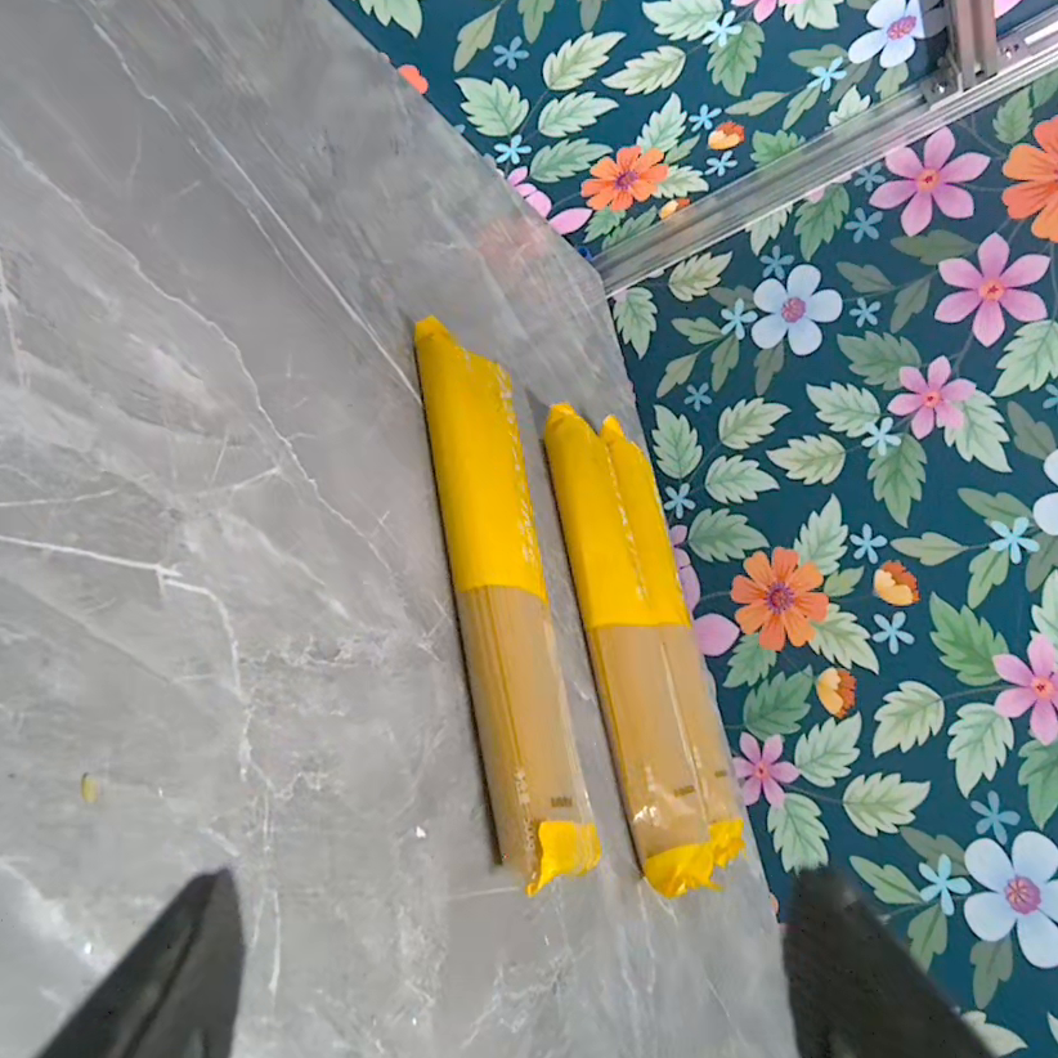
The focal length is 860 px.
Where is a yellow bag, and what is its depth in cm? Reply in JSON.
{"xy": [475, 436], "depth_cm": 47.1}
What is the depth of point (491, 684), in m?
0.41
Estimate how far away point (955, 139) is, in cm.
82.3
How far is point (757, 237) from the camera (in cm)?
90.6
